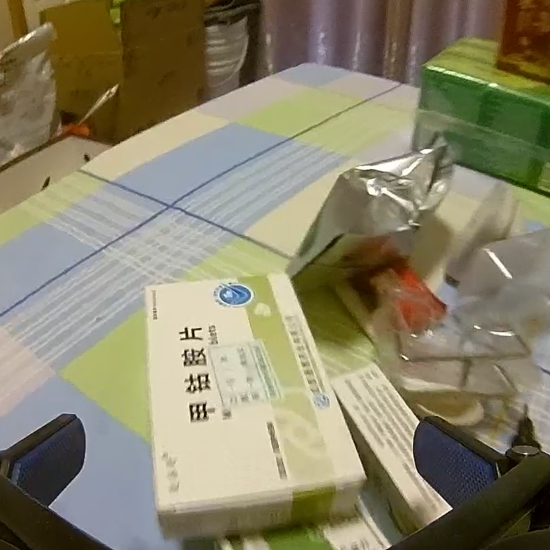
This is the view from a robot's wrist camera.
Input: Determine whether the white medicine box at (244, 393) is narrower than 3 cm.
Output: no
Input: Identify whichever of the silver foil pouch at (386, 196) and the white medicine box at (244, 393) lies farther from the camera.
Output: the silver foil pouch
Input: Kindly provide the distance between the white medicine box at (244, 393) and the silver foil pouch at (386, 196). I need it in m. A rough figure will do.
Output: 0.18 m
